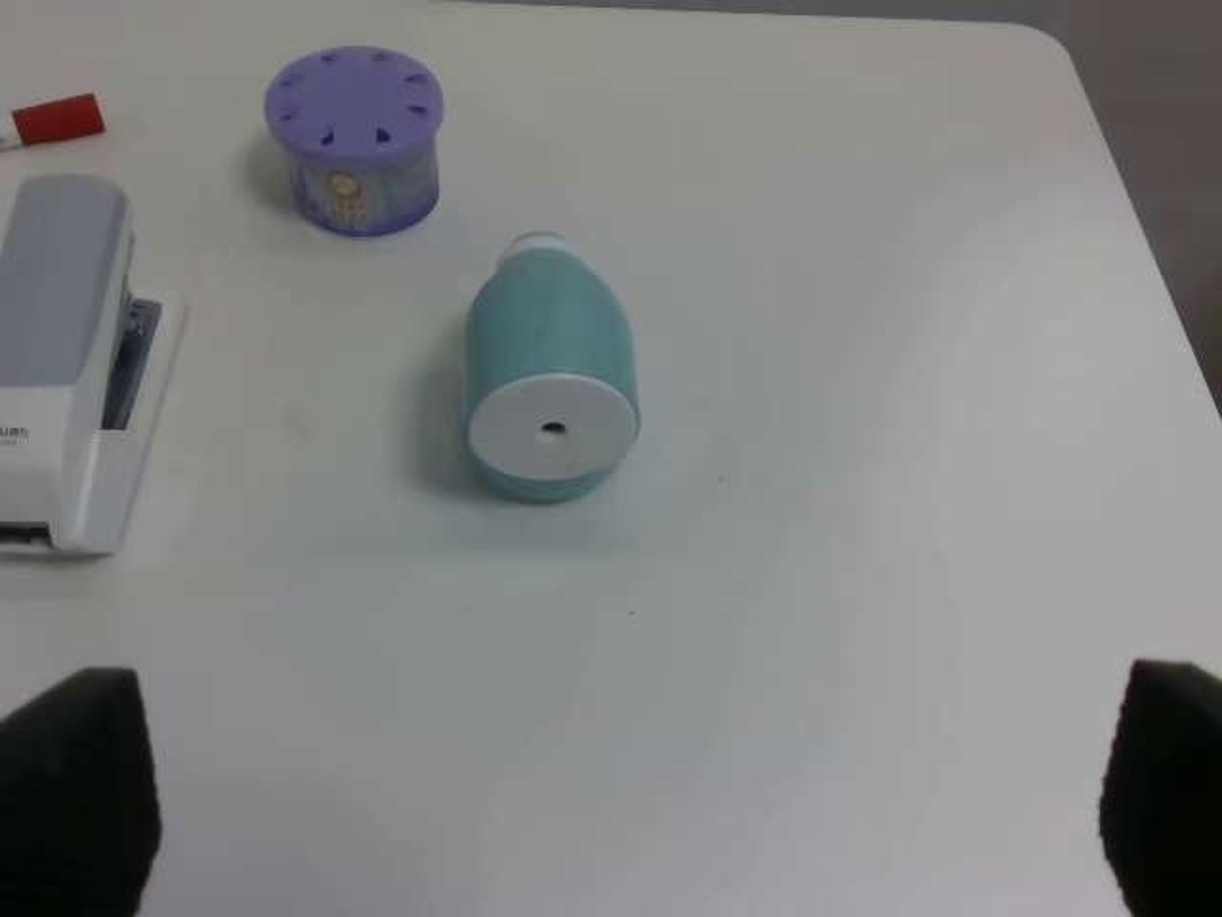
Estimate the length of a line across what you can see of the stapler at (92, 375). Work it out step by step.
Physical size ≈ 13.6 cm
Edge pixels: (92, 178), (92, 553)
Apparent size = 553 - 178 = 375 px
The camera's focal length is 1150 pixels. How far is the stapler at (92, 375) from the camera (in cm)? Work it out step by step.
Distance = focal length · physical size / apparent size = 1150 · 13.6 / 375 = 41.7 cm
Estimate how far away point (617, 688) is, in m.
0.399
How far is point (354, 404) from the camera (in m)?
0.468
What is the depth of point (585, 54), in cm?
61.7
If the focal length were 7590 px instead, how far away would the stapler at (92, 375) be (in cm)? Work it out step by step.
Distance = focal length · physical size / apparent size = 7590 · 13.6 / 375 = 275.3 cm
